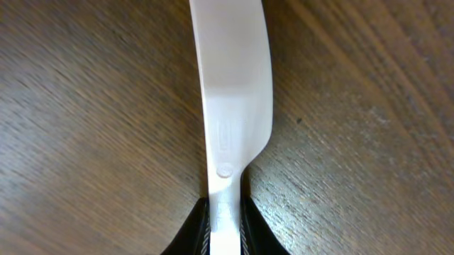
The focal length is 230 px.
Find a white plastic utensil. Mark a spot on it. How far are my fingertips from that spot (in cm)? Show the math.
Where the fingertips would meet: pixel (225, 209), depth ≈ 9.5 cm
White plastic utensil: pixel (229, 25), depth ≈ 6.0 cm
Ahead = object depth - fingertip depth = 6.0 - 9.5 = -3.5 cm
Right of the fingertips ≈ 0.1 cm
Down from the fingertips ≈ -6.0 cm
Distance = sqrt(ahead^2 + right^2 + down^2) = sqrt((-3.5)^2 + 0.1^2 + (-6.0)^2) = 6.9 cm
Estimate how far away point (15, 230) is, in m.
0.113
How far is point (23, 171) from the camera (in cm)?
9.6
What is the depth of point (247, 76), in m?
0.064
